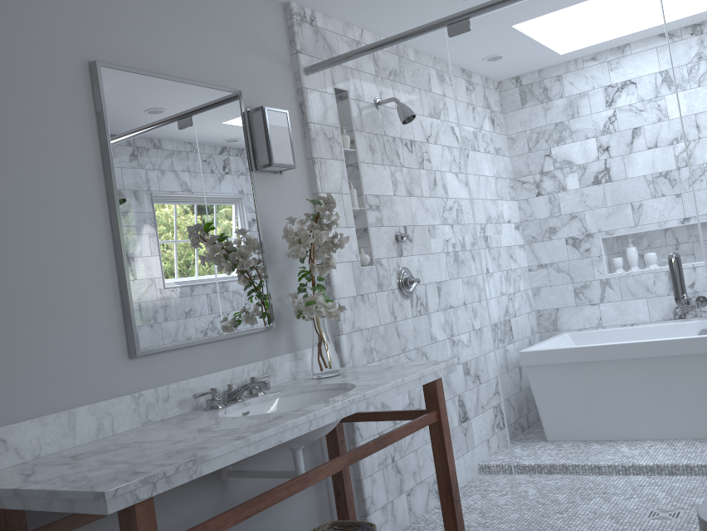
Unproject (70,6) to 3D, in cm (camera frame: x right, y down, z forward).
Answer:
(-92, -84, 241)

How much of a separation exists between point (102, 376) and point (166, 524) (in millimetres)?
541

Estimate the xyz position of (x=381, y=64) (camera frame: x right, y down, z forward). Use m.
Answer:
(0.28, -2.03, 7.41)

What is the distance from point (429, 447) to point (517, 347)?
133 cm

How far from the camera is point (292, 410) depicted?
2.24 m

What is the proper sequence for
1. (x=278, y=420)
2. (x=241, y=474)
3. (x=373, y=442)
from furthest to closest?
(x=241, y=474), (x=373, y=442), (x=278, y=420)

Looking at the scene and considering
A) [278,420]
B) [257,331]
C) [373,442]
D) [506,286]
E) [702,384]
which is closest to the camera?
[278,420]

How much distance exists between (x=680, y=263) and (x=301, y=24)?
8.50ft

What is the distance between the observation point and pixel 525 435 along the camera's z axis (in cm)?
617

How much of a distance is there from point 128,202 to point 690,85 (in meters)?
5.97

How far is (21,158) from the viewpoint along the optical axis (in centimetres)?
220

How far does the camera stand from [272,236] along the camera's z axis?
3.08 meters

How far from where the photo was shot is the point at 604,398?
18.2 feet

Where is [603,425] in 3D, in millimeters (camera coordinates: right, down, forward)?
(1899, 1209, 5537)

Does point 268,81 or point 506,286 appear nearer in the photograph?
point 268,81

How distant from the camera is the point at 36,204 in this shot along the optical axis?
7.28ft

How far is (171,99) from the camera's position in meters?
2.69

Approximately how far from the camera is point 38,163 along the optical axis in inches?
88.3

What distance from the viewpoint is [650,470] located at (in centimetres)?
491

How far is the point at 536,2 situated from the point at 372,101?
180 cm

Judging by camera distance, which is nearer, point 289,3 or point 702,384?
point 289,3

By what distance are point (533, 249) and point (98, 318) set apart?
5339 mm
